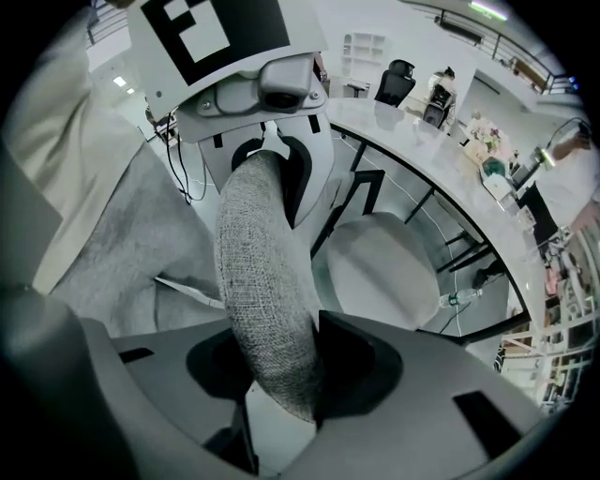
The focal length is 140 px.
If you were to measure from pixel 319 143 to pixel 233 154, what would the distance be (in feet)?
0.22

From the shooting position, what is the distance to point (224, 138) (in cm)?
8.4

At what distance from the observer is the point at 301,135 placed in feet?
0.31

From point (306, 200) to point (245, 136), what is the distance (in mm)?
78

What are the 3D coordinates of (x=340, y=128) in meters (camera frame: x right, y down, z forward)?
(0.109, -0.296, 0.296)

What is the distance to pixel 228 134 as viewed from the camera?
83 millimetres

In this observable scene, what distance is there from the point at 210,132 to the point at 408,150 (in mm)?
394

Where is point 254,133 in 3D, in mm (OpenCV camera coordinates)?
(-32, -82, 86)

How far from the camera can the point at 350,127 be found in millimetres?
294

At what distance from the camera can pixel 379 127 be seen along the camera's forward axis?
1.006 feet

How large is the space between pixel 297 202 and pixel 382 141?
306mm

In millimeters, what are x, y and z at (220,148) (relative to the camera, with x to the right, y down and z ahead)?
(-60, -74, 89)

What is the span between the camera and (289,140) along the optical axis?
99 millimetres

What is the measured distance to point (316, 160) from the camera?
0.11m

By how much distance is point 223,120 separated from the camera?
7.6 centimetres

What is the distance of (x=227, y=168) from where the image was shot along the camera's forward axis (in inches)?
3.94
